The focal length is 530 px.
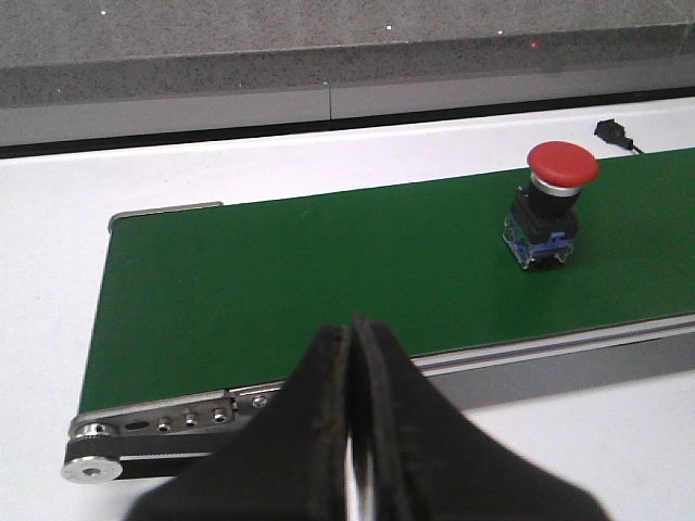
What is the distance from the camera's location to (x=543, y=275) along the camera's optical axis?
1.110 feet

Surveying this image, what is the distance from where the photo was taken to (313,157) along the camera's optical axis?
543mm

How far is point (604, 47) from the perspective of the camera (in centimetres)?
54.8

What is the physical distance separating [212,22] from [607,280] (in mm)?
441

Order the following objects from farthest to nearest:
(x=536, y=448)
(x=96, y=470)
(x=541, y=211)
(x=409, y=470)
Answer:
(x=536, y=448) > (x=541, y=211) > (x=96, y=470) > (x=409, y=470)

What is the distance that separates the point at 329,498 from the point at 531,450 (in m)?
0.311

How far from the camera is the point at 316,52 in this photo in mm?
511

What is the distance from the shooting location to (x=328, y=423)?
7.6 centimetres

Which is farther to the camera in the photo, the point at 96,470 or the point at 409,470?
the point at 96,470

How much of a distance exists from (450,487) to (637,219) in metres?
0.369

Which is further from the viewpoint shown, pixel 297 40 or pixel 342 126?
pixel 342 126

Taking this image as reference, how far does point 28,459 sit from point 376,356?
323 millimetres

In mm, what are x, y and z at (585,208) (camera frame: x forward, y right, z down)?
(383, 170, -20)

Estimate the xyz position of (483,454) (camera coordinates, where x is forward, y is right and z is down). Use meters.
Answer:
(0.068, 0.017, 0.028)

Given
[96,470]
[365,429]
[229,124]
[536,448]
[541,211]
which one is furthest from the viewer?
[229,124]

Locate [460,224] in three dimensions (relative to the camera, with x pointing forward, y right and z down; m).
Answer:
(0.374, 0.079, -0.009)

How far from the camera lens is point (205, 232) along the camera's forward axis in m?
0.369

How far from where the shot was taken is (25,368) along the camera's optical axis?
371 millimetres

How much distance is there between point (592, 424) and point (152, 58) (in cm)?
46.4

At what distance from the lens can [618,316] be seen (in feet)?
1.037

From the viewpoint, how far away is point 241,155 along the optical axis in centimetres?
54.6

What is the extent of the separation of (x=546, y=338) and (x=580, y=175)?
95mm

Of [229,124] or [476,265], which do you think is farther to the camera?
[229,124]
